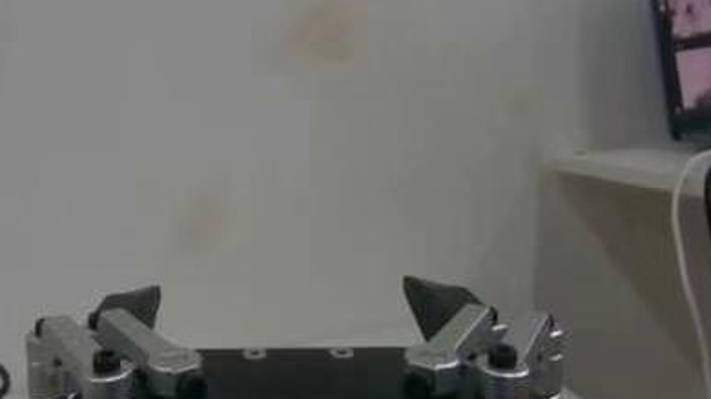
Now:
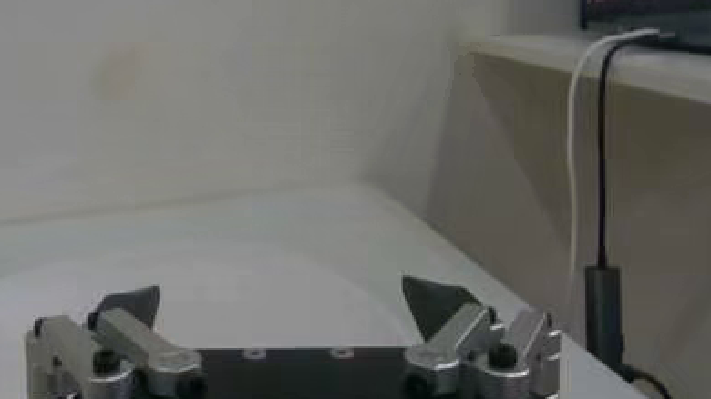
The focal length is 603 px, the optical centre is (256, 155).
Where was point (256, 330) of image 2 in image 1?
out of view
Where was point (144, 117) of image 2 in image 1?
[230, 264]
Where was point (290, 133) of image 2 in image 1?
[377, 270]
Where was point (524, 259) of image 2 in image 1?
[656, 393]
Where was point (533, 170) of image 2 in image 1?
[648, 291]
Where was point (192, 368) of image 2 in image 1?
on the gripper
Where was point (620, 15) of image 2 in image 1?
out of view
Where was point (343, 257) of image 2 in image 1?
out of view
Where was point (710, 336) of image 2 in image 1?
out of view
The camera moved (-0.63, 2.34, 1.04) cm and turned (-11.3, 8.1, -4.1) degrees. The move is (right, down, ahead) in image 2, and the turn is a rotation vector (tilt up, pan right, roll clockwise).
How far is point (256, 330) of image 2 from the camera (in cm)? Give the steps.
In image 1: out of view, so can't triangulate
Depth: about 41.0 cm
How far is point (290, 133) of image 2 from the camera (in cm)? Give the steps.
In image 1: (377, 270)
Lens distortion: small
Without the rotation = (377, 270) rotated by (11.3, -8.1, 4.1) degrees = (285, 154)
Disparity in y = 154 - 133 = 21 px
Pixels from centre = 154 - 155 = -1 px
Depth = (focal length * move down - pixels from centre * move ahead) / disparity = (603 * 2.34 - (-1) * 1.04) / 21 = (1411.02 - (-1.04)) / 21 = 1412.06 / 21 = 67.2 cm
